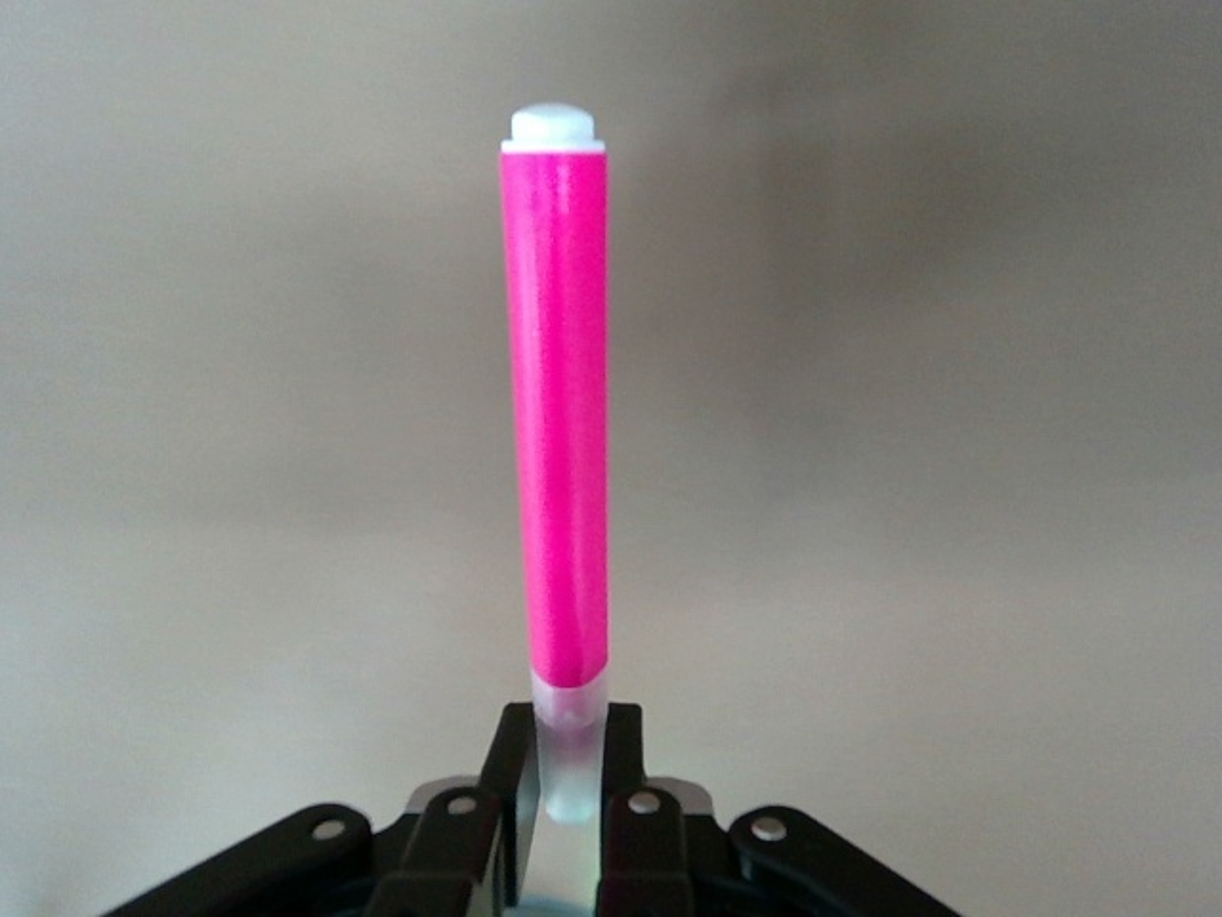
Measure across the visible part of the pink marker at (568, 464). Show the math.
Physical span ~ 1.5 cm
Edge pixels: (518, 464), (606, 464)
Span in the image = 606 - 518 = 88 px
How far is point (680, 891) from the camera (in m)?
0.09
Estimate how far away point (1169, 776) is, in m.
0.34
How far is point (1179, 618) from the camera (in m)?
0.27
